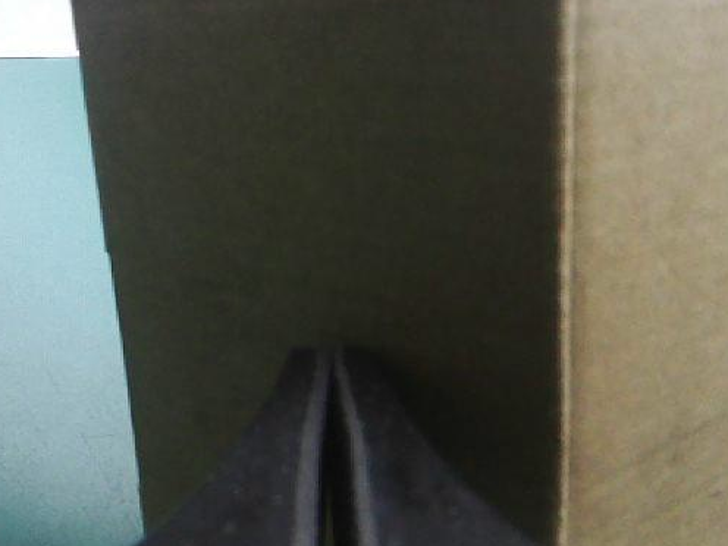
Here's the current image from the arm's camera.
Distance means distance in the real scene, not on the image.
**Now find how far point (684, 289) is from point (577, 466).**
1.2 inches.

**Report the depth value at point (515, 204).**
3.5 inches.

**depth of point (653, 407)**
4.3 inches.

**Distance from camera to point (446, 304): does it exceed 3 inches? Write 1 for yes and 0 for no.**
1

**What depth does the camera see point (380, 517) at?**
2.9 inches.

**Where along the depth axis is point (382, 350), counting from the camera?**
4.3 inches.

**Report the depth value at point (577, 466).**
4.0 inches.

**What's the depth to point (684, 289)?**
4.2 inches.

